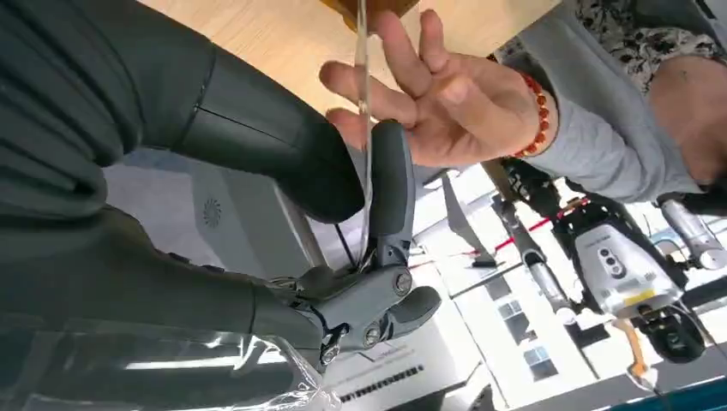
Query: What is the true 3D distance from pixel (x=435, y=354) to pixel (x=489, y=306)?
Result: 116.6cm
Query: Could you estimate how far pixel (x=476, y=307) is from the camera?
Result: 574.1cm
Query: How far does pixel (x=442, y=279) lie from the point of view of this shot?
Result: 604.8cm
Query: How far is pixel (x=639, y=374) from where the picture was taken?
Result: 145.2cm
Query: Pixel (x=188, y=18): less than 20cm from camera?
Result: nope
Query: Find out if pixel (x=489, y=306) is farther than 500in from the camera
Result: nope
